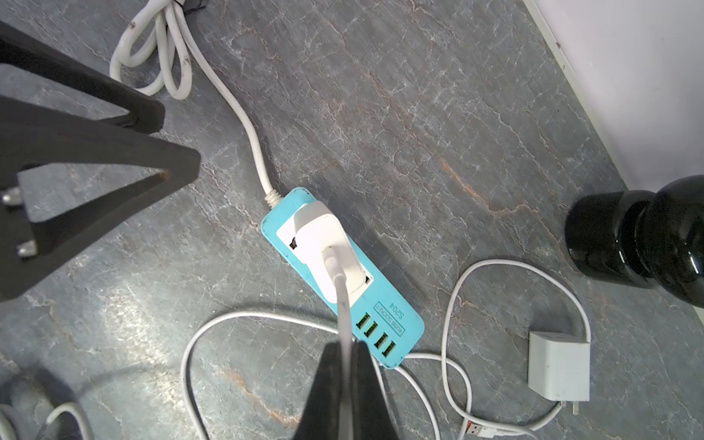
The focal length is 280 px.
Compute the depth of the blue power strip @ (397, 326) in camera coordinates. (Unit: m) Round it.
0.24 meters, roughly.

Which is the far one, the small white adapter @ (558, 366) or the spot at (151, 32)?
The small white adapter @ (558, 366) is deeper.

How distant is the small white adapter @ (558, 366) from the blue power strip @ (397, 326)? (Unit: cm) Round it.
The distance is about 17 centimeters.

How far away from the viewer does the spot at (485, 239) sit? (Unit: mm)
Looks like 295 millimeters.

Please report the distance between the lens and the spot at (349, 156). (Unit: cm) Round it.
Approximately 26 centimeters.

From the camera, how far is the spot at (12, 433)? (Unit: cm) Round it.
Roughly 20 centimeters from the viewpoint.

